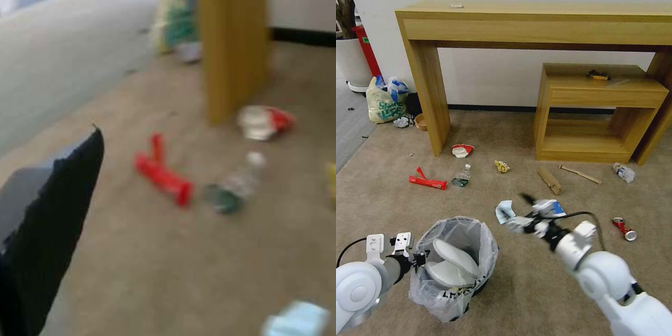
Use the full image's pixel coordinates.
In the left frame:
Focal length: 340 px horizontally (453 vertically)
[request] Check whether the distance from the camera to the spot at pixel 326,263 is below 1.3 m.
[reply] yes
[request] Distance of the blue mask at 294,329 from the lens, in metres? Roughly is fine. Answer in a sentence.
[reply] Seen from the camera, the blue mask at 294,329 lies at a depth of 0.48 m.
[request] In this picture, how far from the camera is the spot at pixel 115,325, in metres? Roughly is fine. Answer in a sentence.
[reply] The spot at pixel 115,325 is at a depth of 0.62 m.
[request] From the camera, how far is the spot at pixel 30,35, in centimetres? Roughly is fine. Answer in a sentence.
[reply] In this image, the depth of the spot at pixel 30,35 is roughly 239 cm.
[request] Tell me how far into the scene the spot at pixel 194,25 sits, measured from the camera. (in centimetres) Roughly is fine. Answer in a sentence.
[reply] Along the camera's viewing axis, the spot at pixel 194,25 is 150 cm out.
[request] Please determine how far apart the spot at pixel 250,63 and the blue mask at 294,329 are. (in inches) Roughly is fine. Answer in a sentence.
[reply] Between the spot at pixel 250,63 and the blue mask at 294,329, the distance is 32 in.
